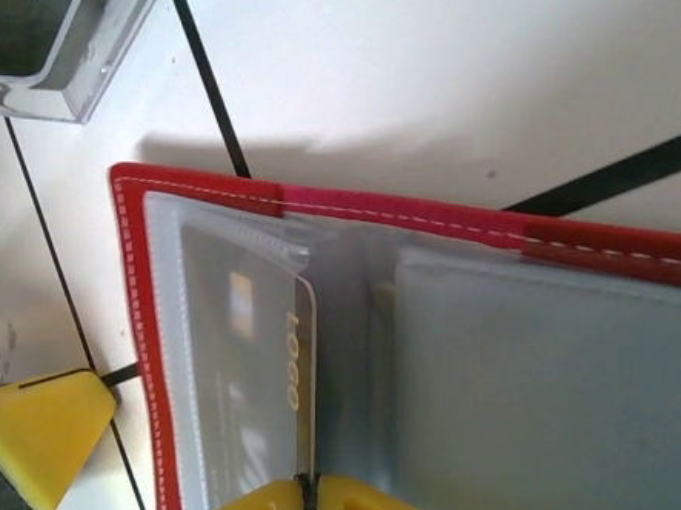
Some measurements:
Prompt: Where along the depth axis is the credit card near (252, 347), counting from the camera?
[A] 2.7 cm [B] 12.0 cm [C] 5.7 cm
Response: [B] 12.0 cm

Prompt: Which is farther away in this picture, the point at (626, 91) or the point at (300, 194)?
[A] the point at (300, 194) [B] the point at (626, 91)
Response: [A] the point at (300, 194)

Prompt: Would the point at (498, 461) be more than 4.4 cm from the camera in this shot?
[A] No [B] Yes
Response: [B] Yes

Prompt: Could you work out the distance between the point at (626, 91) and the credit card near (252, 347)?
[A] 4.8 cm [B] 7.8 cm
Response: [B] 7.8 cm

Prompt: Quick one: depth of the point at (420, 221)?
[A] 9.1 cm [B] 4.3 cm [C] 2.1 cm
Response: [A] 9.1 cm

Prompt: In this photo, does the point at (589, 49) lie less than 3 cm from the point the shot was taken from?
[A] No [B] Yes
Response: [A] No

